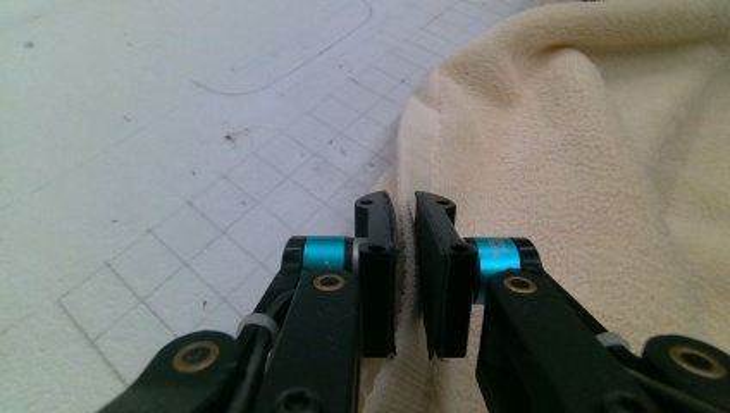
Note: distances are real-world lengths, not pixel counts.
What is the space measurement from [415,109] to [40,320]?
0.17 m

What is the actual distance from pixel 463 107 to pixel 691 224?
0.12m

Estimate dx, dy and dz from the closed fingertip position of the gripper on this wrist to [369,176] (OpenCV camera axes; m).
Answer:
(-0.008, -0.022, 0.070)

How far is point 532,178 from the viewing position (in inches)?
6.73

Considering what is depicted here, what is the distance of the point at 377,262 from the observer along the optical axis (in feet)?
0.26

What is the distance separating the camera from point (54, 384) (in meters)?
0.12

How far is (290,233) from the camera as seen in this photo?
162 millimetres

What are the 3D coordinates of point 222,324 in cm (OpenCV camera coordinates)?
(-5.3, 4.4, 13.8)

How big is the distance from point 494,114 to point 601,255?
8.9 cm

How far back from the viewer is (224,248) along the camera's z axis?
0.511 feet

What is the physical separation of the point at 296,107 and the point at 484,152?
10.4cm

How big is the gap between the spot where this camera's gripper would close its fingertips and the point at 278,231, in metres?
0.07

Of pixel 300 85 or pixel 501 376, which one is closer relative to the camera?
pixel 501 376

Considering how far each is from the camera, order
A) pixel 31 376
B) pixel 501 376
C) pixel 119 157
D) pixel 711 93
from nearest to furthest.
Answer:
pixel 501 376 < pixel 31 376 < pixel 119 157 < pixel 711 93

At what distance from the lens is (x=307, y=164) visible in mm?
185

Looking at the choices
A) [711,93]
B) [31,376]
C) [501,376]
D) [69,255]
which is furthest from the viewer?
[711,93]

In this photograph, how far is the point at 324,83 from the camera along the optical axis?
22.3cm

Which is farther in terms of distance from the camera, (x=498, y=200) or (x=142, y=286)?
(x=498, y=200)

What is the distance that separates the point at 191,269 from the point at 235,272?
0.02 metres

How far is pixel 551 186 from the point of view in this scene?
0.17 meters

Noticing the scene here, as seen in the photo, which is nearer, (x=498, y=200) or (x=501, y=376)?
(x=501, y=376)

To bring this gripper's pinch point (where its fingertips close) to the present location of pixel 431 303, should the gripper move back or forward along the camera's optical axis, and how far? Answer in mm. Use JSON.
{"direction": "back", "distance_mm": 28}

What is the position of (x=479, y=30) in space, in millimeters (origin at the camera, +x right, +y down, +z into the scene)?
(82, -127, 267)

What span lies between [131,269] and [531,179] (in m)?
0.17

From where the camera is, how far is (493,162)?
0.18m

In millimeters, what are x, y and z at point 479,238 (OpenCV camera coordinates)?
(26, 7, 86)

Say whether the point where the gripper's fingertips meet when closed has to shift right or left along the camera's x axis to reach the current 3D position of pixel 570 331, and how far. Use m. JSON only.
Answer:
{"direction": "right", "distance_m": 0.022}
